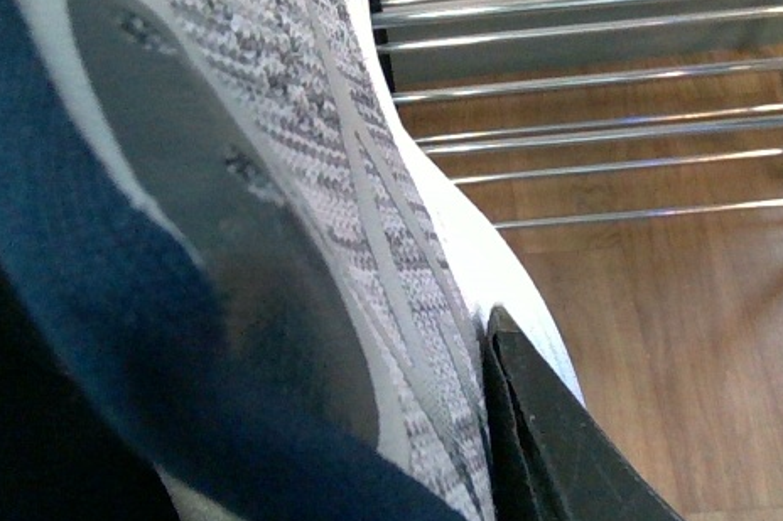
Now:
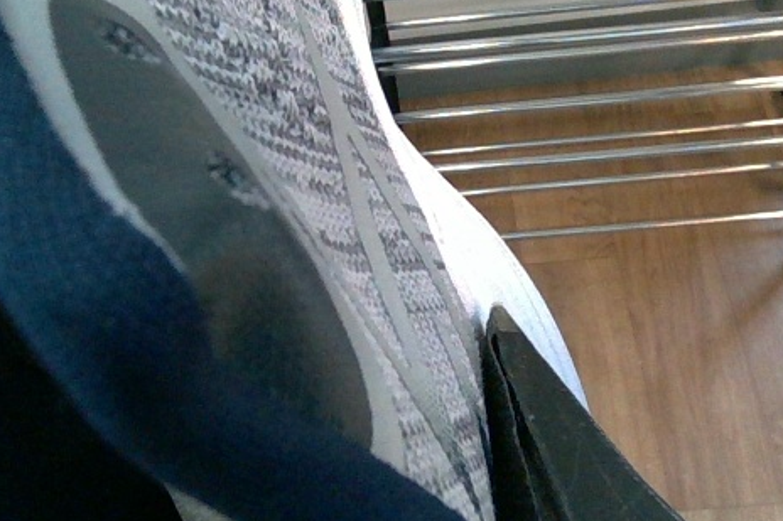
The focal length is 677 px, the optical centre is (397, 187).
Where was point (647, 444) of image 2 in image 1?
[655, 442]
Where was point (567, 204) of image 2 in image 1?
[570, 191]
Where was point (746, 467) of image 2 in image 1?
[760, 467]
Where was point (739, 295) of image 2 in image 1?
[752, 286]
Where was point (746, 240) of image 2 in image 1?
[758, 228]
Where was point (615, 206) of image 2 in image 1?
[620, 193]
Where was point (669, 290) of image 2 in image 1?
[677, 281]
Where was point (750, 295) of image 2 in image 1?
[762, 286]
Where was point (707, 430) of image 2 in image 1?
[719, 428]
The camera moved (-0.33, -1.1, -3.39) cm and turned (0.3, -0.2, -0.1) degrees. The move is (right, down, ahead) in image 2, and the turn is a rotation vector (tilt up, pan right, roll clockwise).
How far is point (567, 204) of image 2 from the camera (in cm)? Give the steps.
Match in image 1: (570, 191)
Lens distortion: small
With the camera's turn undone = (570, 191) rotated by (-0.3, 0.2, 0.1) degrees = (573, 195)
Shift in y = 195 - 204 = -9 px, too small to triangulate
Depth by eye ≈ 73.6 cm
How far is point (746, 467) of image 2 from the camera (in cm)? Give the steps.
Match in image 1: (760, 467)
Lens distortion: small
With the camera's turn undone = (760, 467) rotated by (-0.3, 0.2, 0.1) degrees = (763, 472)
Shift in x = 763 - 746 = 17 px
Pixels from centre = 763 - 397 = 366 px
Depth = (focal length · move right - pixels from centre · move ahead) / shift = (677 · (-0.33) - 366 · (-3.39)) / 17 = (-223.41 - (-1240.74)) / 17 = 1017.33 / 17 = 59.8 cm
